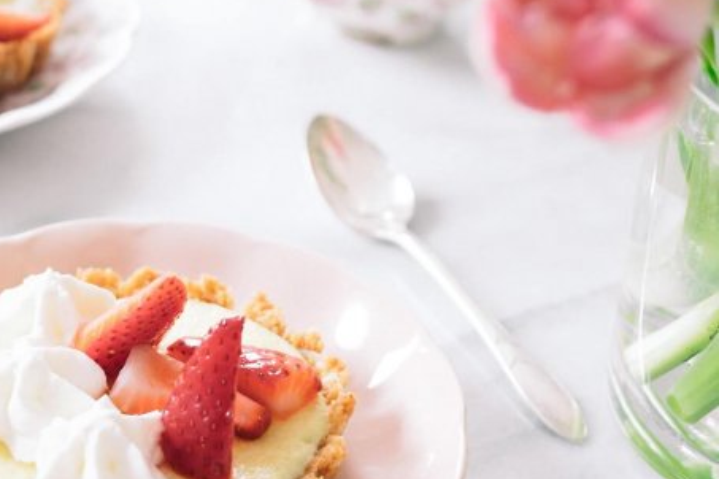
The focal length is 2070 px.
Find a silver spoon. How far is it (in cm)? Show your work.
Position in the image: (389, 222)
Endpoints: (310, 124), (580, 438)
Size in the image = sqrt((580 - 310)^2 + (438 - 124)^2) = 414 px
Physical size: about 13.4 cm
Distance = focal length * physical size / size in the image = 2070 * 13.4 / 414 = 67.0 cm
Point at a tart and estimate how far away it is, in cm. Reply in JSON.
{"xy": [146, 405], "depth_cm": 52.5}
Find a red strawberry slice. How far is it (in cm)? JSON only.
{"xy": [205, 408], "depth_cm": 51.2}
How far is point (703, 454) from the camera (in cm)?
54.2
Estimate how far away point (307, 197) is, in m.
0.69
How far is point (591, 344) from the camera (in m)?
0.62
